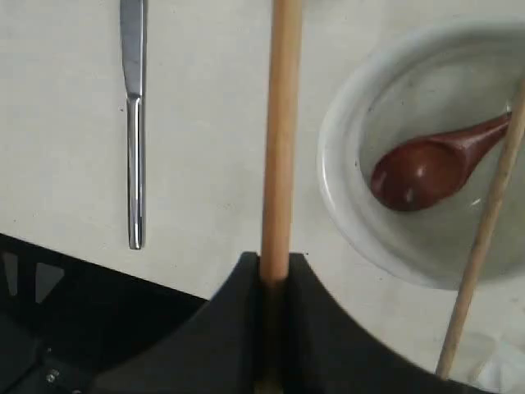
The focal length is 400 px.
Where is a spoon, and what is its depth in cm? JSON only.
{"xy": [427, 168], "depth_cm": 21.9}
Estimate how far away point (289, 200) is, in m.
0.10
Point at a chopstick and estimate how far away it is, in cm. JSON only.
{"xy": [517, 127], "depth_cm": 21.6}
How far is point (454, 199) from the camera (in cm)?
23.8
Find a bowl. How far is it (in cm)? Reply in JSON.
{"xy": [449, 77], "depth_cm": 22.9}
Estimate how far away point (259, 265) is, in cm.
10.5
